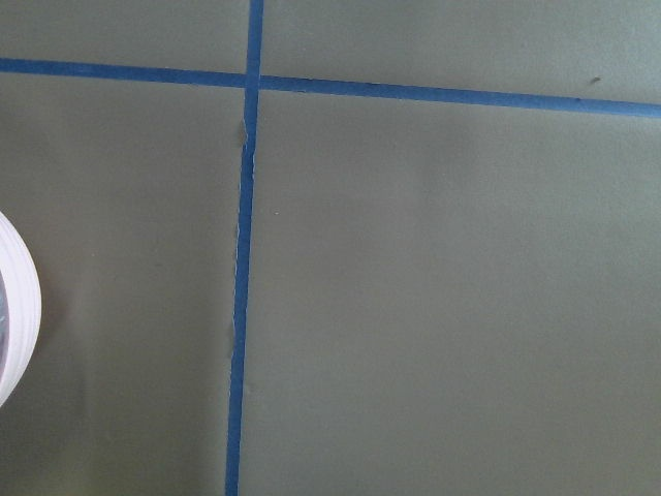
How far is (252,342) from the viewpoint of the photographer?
360 millimetres

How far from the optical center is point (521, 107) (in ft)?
1.186

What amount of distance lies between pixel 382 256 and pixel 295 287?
7.0cm

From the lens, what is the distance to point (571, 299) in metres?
0.371

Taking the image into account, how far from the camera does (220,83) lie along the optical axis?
0.350 m

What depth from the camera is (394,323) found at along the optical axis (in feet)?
1.197

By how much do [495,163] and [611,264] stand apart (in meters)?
0.121

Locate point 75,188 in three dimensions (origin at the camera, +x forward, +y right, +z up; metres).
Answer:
(0.348, -0.187, 0.042)

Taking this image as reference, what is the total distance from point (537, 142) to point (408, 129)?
0.100m

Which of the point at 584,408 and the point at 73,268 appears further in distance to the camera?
the point at 584,408

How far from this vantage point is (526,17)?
0.358 m

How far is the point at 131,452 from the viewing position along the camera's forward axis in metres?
0.359

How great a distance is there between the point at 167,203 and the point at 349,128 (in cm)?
14.5

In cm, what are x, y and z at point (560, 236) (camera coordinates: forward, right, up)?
(36.8, 17.6, 0.8)

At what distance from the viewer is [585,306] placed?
1.219 ft

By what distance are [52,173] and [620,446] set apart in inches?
19.03

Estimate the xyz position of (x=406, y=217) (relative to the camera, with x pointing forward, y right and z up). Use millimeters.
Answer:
(361, 56, 22)

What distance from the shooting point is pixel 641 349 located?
1.232ft

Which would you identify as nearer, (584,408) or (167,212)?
(167,212)

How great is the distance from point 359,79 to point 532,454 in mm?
319
